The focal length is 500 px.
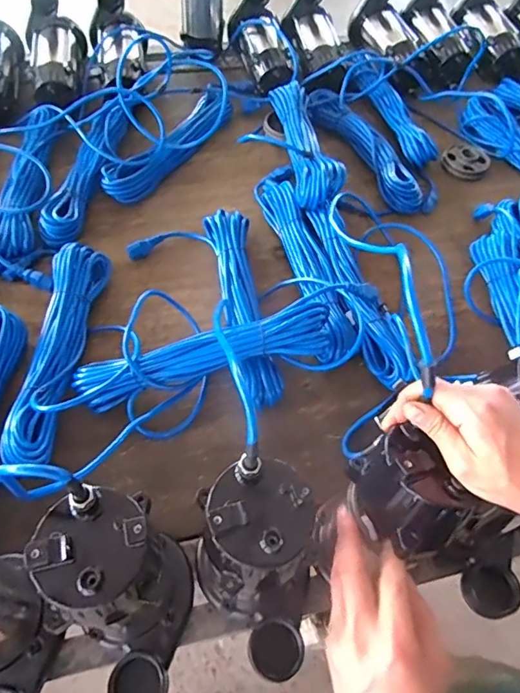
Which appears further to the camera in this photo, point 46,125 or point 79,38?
point 79,38

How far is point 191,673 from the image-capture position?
1.231 m

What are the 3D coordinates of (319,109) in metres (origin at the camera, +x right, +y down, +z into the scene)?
(0.123, -0.493, 1.022)

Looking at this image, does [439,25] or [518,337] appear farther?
[439,25]

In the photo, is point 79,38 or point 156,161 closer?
point 156,161

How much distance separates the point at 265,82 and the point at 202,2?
8.87 inches

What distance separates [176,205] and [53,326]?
0.341m

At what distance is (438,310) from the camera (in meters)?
0.814

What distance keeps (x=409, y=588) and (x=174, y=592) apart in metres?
0.264

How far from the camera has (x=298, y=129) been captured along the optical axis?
934mm

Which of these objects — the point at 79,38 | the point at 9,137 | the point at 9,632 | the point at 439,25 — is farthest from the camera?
the point at 439,25

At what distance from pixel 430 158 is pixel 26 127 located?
2.551 ft

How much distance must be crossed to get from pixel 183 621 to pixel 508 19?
1.432m

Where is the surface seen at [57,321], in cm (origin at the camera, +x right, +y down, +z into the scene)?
(-28.3, -3.6, 69.7)

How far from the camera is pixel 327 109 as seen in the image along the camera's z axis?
1015mm

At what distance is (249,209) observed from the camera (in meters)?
0.910

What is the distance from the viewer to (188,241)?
0.857m

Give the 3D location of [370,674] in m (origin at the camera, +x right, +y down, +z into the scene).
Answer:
(0.075, 0.223, 0.357)

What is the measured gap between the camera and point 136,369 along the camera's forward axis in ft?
2.121

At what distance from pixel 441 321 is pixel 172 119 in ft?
2.416

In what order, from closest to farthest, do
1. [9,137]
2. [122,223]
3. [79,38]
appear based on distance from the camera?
[122,223], [9,137], [79,38]

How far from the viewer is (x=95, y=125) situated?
915mm

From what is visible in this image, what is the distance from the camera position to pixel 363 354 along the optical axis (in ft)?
2.365
